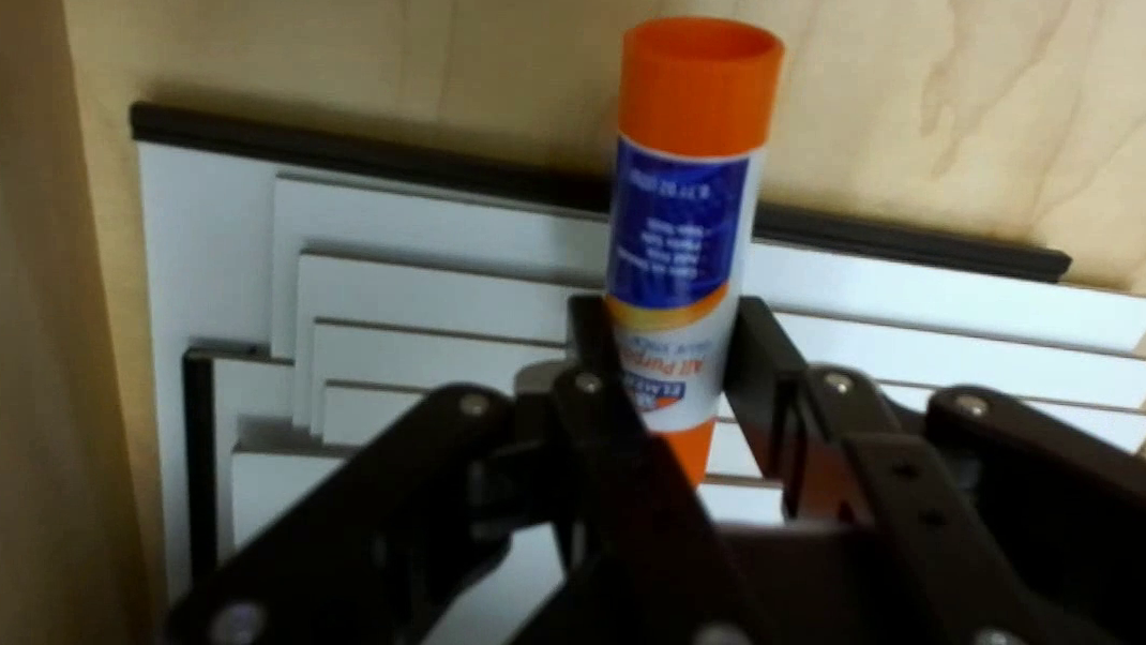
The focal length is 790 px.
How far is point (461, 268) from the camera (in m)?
0.19
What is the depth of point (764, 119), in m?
0.14
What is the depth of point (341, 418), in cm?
20.2
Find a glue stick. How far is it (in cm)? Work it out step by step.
Pixel: (681, 216)
Edges: (610, 234), (744, 259)
Span in pixels = √((744 − 610)² + (259 − 234)²) = 136 px
Real span ≈ 2.6 cm
Distance = focal length × real span ÷ span in pixels = 790 × 2.6 ÷ 136 = 15.1 cm
